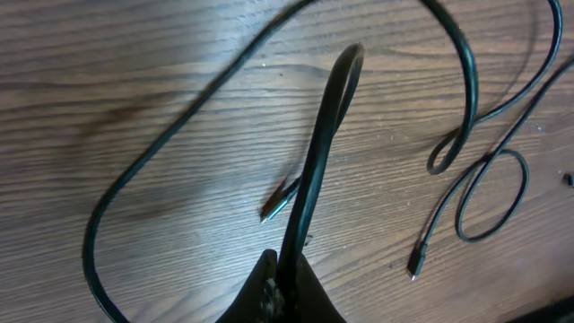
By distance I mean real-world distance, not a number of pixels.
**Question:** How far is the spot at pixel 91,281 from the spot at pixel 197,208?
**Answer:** About 3.3 inches, straight-line.

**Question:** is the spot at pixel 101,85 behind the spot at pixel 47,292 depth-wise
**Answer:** no

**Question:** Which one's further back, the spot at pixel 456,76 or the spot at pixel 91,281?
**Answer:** The spot at pixel 456,76 is more distant.

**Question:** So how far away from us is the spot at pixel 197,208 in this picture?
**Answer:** Roughly 7.9 inches from the viewpoint.

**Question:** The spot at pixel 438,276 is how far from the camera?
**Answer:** About 12.3 inches from the camera.

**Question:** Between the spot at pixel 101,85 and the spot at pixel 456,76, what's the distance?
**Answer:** Close to 9.7 inches.

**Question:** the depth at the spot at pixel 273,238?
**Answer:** Depth: 9.0 inches.

